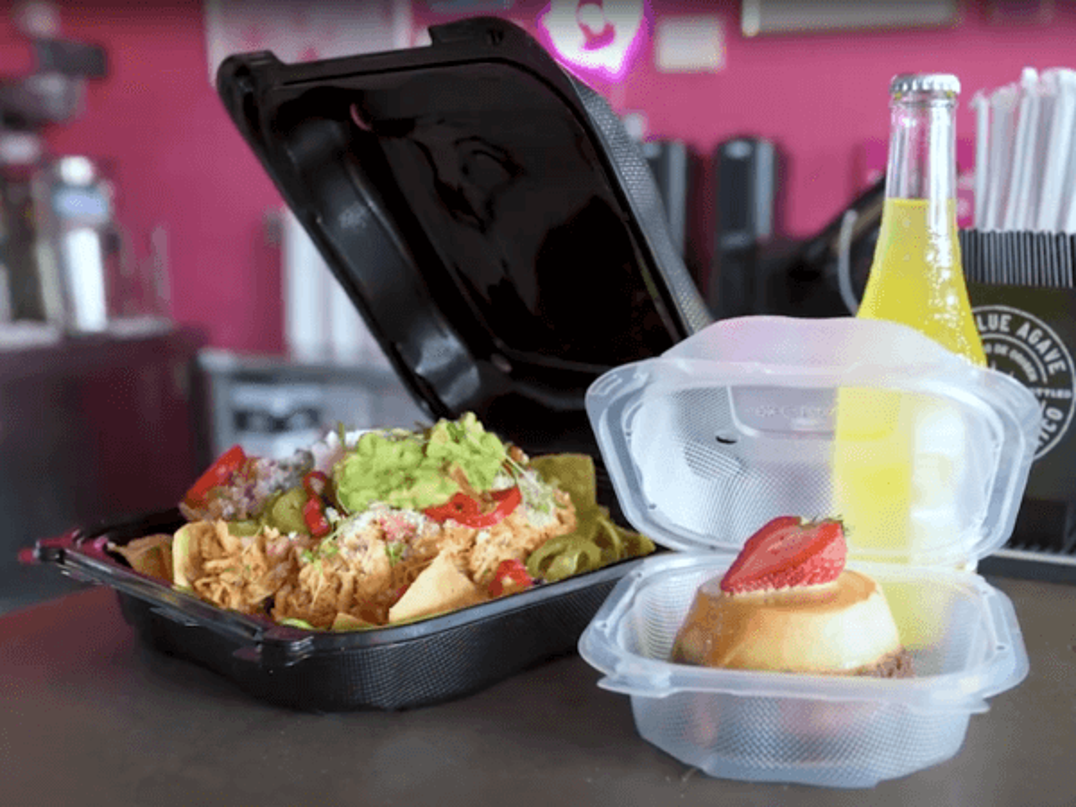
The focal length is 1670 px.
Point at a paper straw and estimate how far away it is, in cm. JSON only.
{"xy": [1023, 153], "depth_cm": 73.2}
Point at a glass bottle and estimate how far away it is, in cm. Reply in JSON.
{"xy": [935, 303], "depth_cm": 66.0}
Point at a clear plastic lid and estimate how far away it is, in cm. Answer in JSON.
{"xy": [816, 438], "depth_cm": 62.7}
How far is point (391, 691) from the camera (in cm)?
58.1
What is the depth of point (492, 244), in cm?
79.5
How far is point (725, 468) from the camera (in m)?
0.635
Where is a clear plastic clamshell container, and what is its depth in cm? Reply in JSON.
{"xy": [795, 461], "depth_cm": 63.0}
